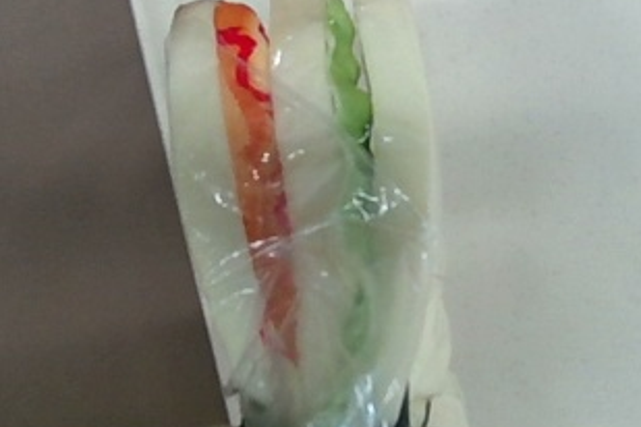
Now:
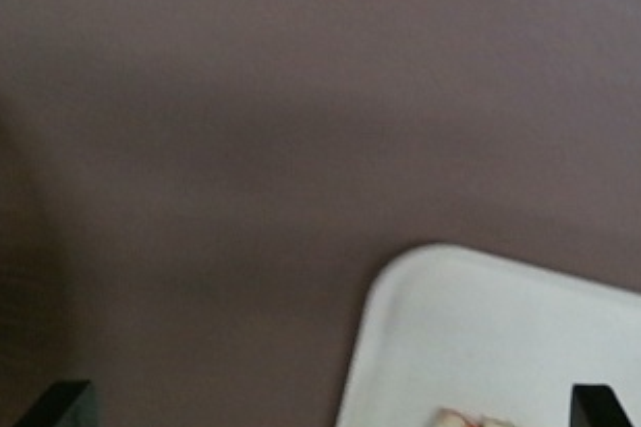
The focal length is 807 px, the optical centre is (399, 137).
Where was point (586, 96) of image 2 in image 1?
out of view
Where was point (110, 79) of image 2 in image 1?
out of view
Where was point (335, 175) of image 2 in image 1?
out of view
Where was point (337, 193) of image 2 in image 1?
out of view
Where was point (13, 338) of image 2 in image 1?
out of view
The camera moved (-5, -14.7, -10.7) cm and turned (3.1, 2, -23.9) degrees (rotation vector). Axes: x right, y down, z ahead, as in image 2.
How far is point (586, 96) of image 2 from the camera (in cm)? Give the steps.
Same point in image 1: out of view, so can't triangulate
Estimated depth ≈ 33.6 cm
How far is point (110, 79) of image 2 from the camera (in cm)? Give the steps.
Same point in image 1: out of view, so can't triangulate
Estimated depth ≈ 35.5 cm
